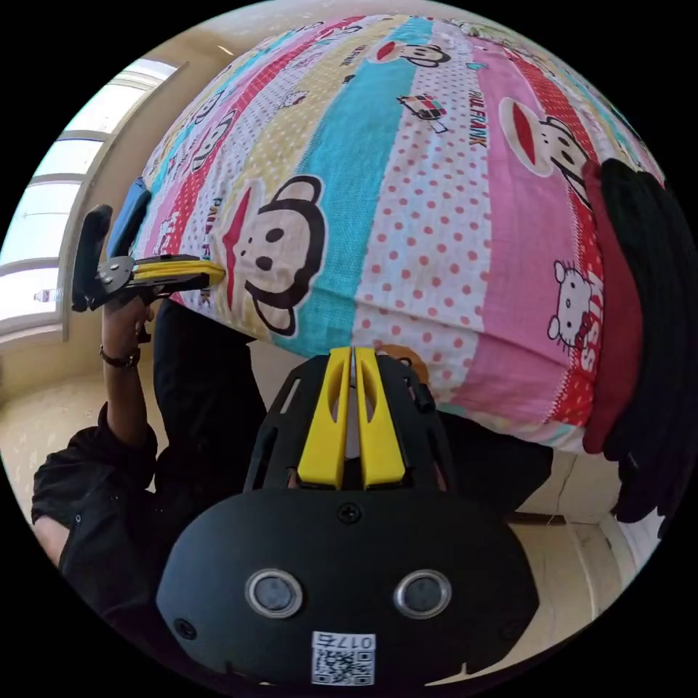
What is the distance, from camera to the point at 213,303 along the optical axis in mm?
248

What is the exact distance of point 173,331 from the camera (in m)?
0.300

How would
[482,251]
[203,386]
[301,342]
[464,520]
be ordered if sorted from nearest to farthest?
[464,520], [482,251], [301,342], [203,386]

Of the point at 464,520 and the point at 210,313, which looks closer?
the point at 464,520

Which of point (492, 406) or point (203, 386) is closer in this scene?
point (492, 406)

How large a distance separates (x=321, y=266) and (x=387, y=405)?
148mm

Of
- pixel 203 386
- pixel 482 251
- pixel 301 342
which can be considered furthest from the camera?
pixel 203 386

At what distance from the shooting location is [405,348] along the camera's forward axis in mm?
174

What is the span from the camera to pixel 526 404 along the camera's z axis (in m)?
0.148

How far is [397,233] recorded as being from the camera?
15.5 centimetres

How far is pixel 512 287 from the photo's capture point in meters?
0.132

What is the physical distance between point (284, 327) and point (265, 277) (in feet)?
0.192

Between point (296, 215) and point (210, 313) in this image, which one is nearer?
point (296, 215)

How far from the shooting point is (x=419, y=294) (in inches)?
6.18

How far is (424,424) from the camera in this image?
7.3cm

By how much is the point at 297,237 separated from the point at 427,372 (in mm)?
183

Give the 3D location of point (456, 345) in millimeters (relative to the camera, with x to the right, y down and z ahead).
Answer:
(90, -8, 157)

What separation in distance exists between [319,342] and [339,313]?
0.039m

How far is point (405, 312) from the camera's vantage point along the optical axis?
162 millimetres

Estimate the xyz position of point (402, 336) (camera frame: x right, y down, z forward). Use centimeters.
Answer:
(4.6, -1.6, 17.1)

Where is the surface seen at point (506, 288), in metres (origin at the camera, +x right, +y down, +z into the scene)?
(0.131, -0.055, 0.134)

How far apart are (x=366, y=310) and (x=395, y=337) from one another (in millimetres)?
35

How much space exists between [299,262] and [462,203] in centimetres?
16.4
